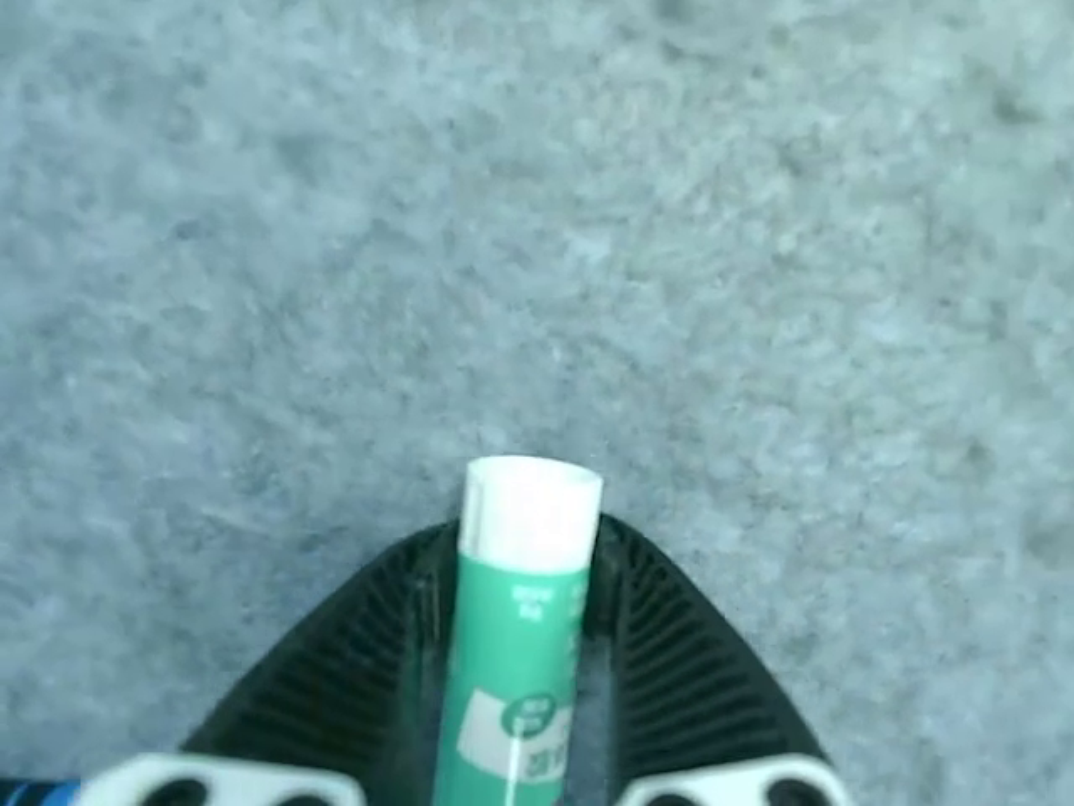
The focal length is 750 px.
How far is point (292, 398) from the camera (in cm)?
12.6
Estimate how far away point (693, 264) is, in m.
0.121
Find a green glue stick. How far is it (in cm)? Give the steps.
Location: (517, 645)
Opposite edges: (454, 628), (579, 640)
Apparent size = √((579 − 454)² + (640 − 628)²) = 126 px
Actual size ≈ 1.9 cm
Distance from the camera = focal length × actual size ÷ apparent size = 750 × 1.9 ÷ 126 = 11.3 cm
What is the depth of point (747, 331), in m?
0.122
